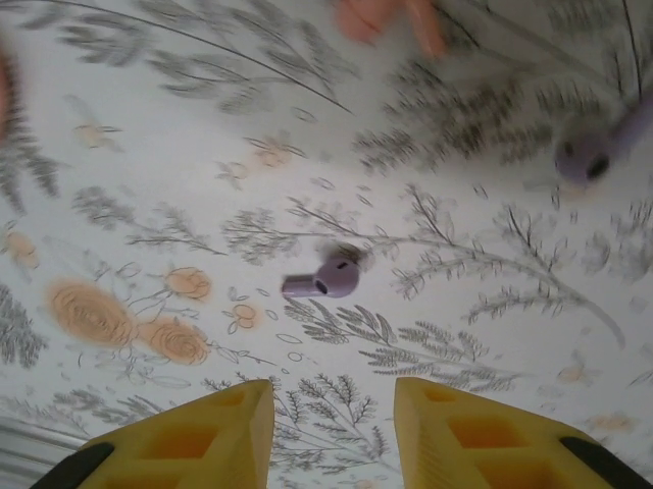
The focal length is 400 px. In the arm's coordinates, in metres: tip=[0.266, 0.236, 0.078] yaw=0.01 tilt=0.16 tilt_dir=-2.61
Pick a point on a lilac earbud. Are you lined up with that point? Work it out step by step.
Lilac earbud: pixel (327, 278)
Where the gripper would land: (352, 267)
Error right in the image ≈ -0.009 m
Error up in the image ≈ -0.002 m
Image right, in the arm's axes = (cos(yaw), sin(yaw)) = (cos(0.01), sin(0.01)) = (1.000, 0.010)
Image up, in the arm's axes = (-sin(yaw), cos(yaw)) = (-0.010, 1.000)
Move = error right · image right + error up · image up = -0.009 · (1.000, 0.010) + (-0.002) · (-0.010, 1.000) = (-0.009, -0.002) m
New position = tip + move = (0.266, 0.236) + (-0.009, -0.002) = (0.257, 0.234) m
Length of the move = √((-0.009)² + (-0.002)²) = 0.009 m
Lined up (within 0.02 m)? 0.009 < 0.02, so yes
